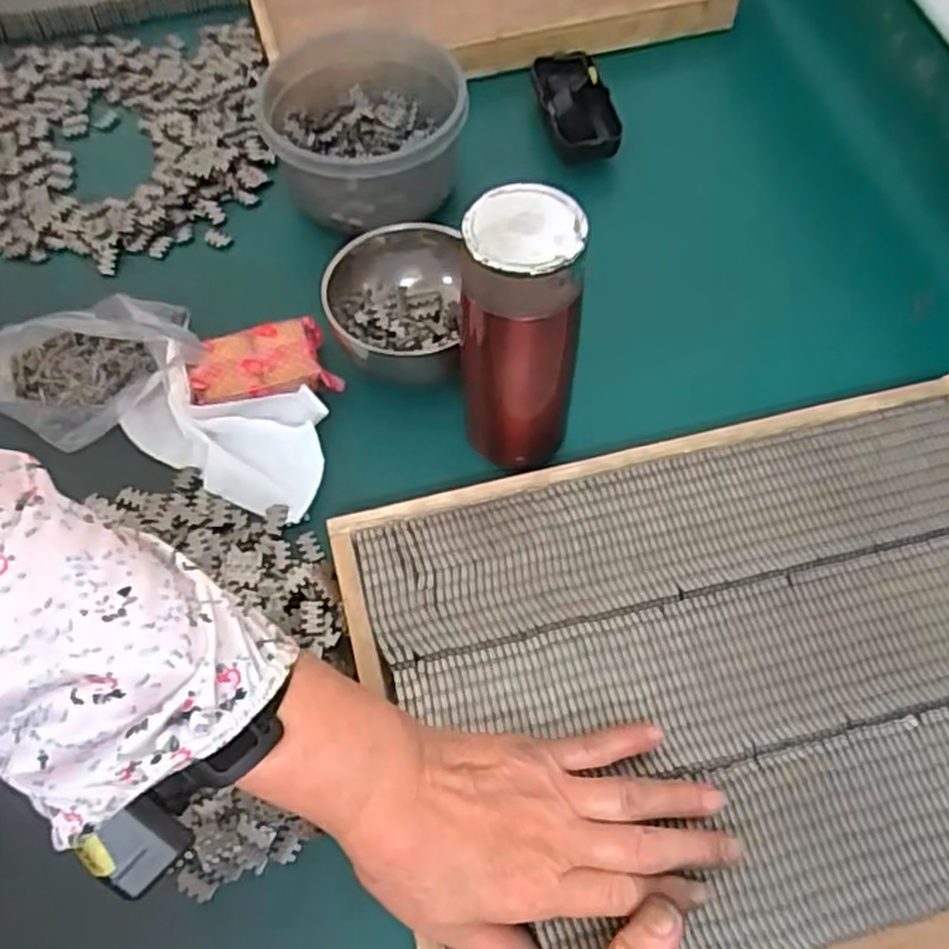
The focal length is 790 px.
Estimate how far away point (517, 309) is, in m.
0.394
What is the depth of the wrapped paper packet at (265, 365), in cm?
51.6
